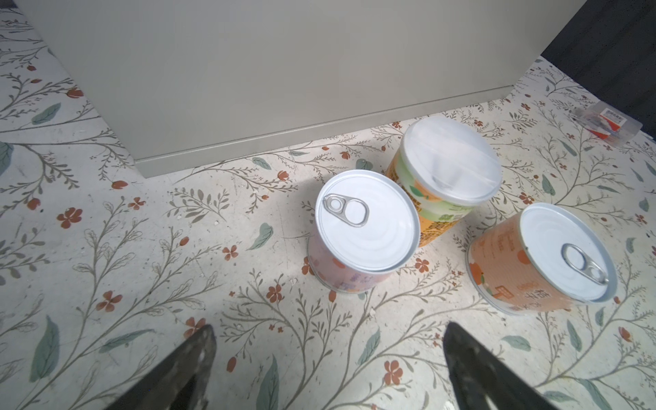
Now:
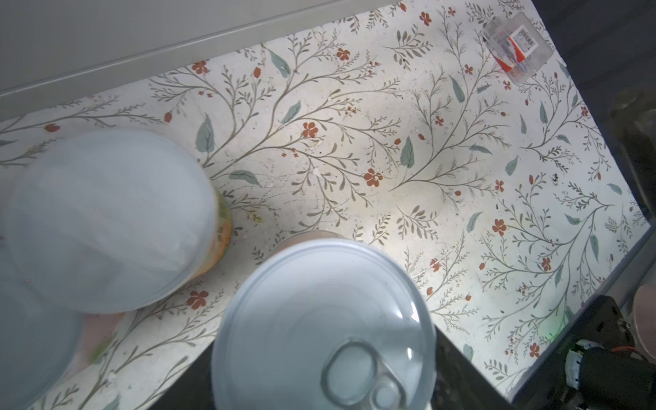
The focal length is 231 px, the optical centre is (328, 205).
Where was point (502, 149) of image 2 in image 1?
[628, 191]
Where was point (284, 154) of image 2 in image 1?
hidden
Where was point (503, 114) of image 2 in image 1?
[615, 166]
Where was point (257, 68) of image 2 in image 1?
hidden
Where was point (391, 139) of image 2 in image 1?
[530, 174]
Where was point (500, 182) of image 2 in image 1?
[640, 216]
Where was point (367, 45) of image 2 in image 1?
[492, 119]
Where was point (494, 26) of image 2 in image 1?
[578, 112]
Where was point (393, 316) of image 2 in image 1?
out of view
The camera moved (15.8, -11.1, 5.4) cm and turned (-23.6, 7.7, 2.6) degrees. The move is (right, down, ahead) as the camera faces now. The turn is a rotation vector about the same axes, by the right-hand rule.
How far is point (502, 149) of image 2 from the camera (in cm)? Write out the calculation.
In image 1: (628, 191)
Lens distortion: small
Corrected for the turn = (628, 191) rotated by (23.6, -7.7, -2.6) degrees = (582, 84)
Disparity in x = 582 − 502 = 80 px
Pixels from centre = 582 − 328 = 254 px
Depth = (focal length × move right − pixels from centre × move ahead) ÷ disparity = (231 × 15.8 − 254 × 5.4) ÷ 80 = (3649.8 − 1371.6) ÷ 80 = 2278.2 ÷ 80 = 28.5 cm
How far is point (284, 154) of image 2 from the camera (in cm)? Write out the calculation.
In image 1: hidden, so can't triangulate
Depth ≈ 21.0 cm
